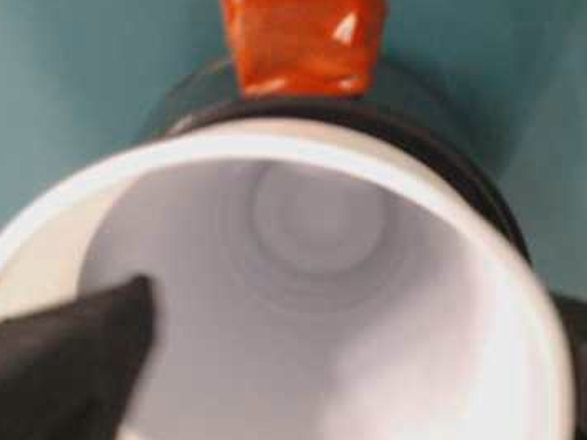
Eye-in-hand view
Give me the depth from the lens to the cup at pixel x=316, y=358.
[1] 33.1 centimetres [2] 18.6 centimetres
[2]
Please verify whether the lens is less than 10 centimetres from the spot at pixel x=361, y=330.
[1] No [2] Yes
[1]
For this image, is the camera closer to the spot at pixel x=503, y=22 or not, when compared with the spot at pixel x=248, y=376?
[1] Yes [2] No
[2]
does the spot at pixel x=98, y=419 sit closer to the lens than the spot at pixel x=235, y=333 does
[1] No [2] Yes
[2]
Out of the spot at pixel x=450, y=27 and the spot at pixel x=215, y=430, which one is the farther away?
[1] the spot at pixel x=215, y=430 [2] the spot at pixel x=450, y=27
[2]
